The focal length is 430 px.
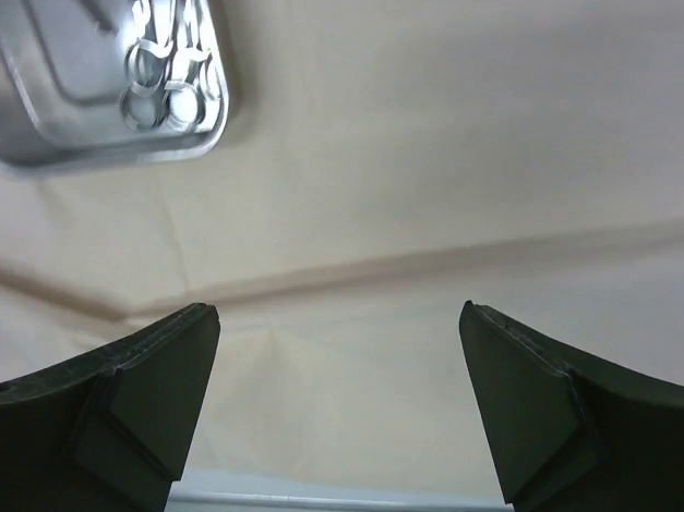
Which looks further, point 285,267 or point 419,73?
point 285,267

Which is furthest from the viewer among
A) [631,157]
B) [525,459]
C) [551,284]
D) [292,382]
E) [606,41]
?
[292,382]

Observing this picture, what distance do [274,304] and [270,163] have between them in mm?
102

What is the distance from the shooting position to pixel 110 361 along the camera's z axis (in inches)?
3.56

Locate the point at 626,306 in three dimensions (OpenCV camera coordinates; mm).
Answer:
(186, 33, 279)

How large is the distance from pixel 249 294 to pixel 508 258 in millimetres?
179

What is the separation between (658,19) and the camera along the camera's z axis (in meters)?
0.21

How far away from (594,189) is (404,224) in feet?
0.37

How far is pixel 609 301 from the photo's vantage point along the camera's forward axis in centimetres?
27.9

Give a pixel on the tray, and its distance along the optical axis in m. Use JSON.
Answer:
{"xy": [115, 83], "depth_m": 0.256}

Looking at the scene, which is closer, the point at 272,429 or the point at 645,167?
the point at 645,167

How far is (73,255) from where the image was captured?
0.31 metres

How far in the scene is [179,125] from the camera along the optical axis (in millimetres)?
262

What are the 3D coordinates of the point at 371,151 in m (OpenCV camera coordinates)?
(0.018, -0.062, 0.256)

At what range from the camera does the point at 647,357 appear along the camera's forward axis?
294 millimetres

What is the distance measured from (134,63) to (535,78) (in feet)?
0.75

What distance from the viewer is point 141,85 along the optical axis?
254 millimetres

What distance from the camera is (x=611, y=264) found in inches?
10.54
